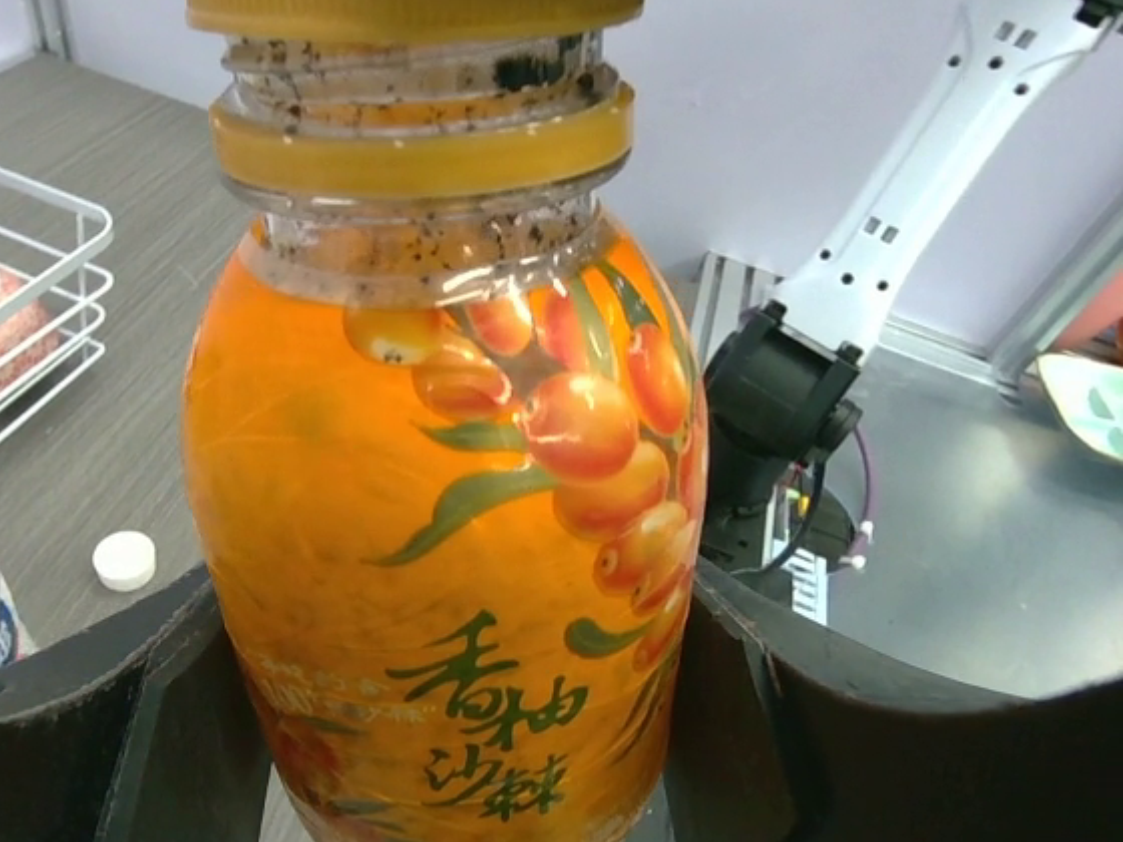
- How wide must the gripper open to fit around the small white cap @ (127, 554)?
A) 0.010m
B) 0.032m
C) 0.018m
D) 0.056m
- B
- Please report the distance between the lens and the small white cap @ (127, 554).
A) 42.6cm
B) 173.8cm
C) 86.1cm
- A
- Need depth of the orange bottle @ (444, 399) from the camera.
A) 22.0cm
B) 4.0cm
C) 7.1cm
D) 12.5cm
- C
